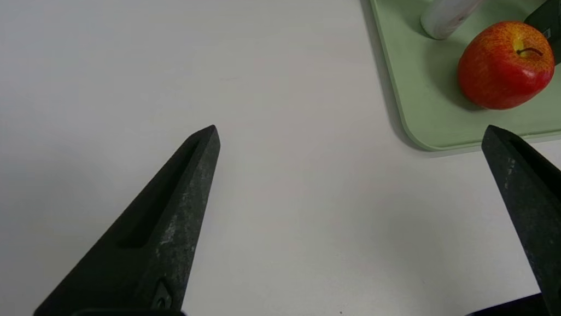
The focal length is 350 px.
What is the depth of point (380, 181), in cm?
31.9
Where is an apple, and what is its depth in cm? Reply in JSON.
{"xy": [507, 60], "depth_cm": 30.5}
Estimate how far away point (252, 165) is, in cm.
29.7
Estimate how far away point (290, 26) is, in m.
0.35
